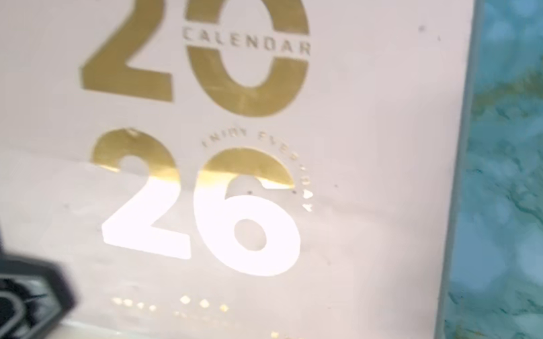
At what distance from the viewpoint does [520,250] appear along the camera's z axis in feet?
0.622

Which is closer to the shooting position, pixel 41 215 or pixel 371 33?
pixel 371 33

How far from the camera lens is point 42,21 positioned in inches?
5.83

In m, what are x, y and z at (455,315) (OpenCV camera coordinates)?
(0.092, 0.069, 0.210)

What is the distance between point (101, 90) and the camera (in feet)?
0.483

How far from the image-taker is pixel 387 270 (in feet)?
0.379

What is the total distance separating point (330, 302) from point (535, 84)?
0.159m

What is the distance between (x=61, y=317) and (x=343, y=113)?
126 millimetres

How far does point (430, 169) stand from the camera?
10.4 cm

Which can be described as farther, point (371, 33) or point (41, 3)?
point (41, 3)

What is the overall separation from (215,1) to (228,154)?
3.5 centimetres

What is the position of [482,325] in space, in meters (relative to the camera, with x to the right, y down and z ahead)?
(0.101, 0.071, 0.195)

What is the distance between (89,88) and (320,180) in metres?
0.069

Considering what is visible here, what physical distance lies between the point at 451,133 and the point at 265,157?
0.166ft

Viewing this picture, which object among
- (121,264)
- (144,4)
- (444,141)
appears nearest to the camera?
(444,141)

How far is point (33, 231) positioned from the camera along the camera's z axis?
0.588ft

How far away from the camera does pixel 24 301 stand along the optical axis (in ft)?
0.599

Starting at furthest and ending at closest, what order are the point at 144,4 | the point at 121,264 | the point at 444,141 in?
the point at 121,264 → the point at 144,4 → the point at 444,141

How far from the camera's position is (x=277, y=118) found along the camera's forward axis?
123 millimetres

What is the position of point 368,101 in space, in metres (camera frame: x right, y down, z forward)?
(0.024, -0.015, 0.109)

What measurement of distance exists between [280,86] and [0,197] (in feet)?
0.358

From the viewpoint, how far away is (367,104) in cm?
11.0
